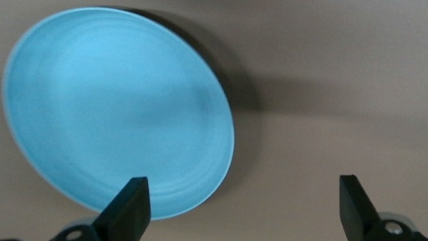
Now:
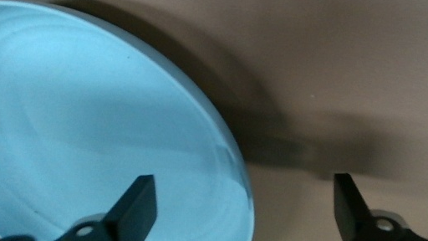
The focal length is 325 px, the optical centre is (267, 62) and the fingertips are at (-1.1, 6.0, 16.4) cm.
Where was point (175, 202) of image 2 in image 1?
[176, 153]
